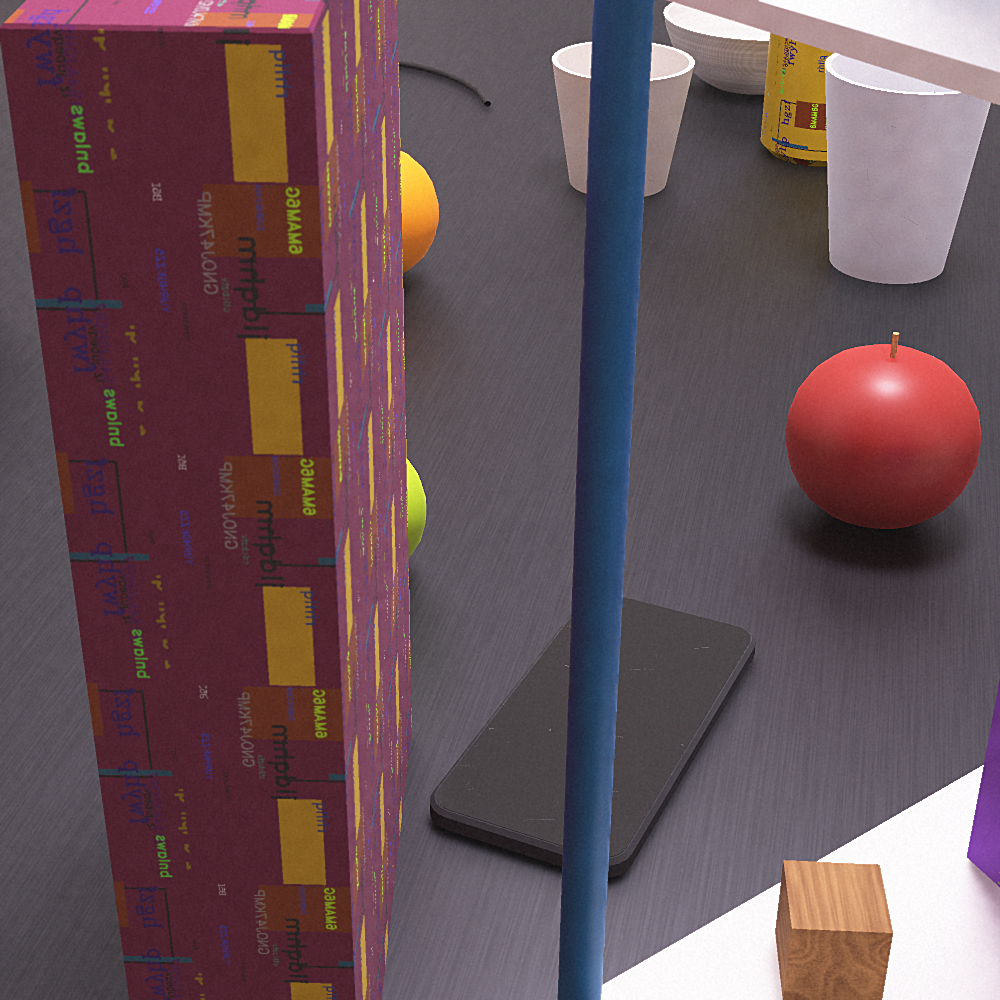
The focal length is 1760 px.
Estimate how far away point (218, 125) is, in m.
0.313
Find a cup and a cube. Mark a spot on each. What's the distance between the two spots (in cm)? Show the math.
Cup: at (895, 170), depth ≈ 91.6 cm
Cube: at (832, 931), depth ≈ 48.3 cm
Gap across the image ≈ 31.2 cm
Depth gap = 91.6 - 48.3 = 43.3 cm
Total distance = √(gap across the image² + depth gap²) = √(31.2² + 43.3²) = 53.4 cm
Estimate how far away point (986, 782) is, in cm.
53.1
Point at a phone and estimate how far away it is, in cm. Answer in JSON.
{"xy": [652, 736], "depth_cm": 59.6}
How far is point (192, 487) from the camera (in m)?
0.351
